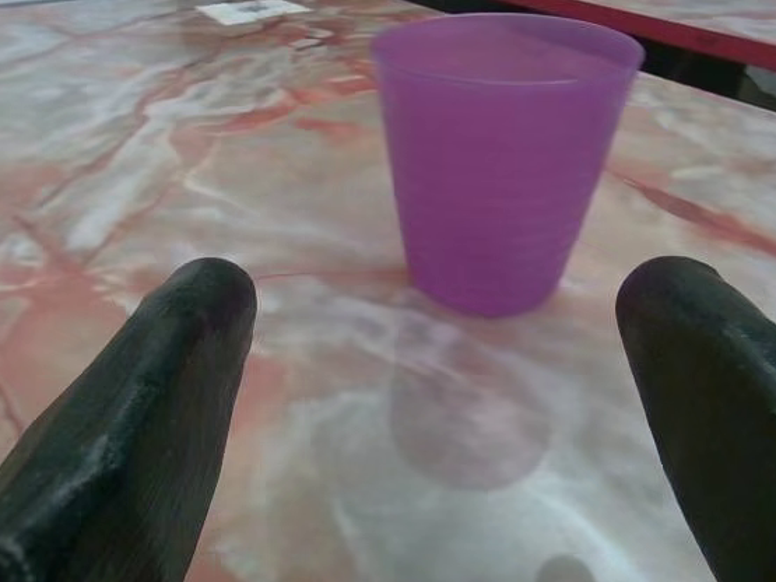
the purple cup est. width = 61 mm
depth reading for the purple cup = 143 mm
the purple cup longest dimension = 94 mm
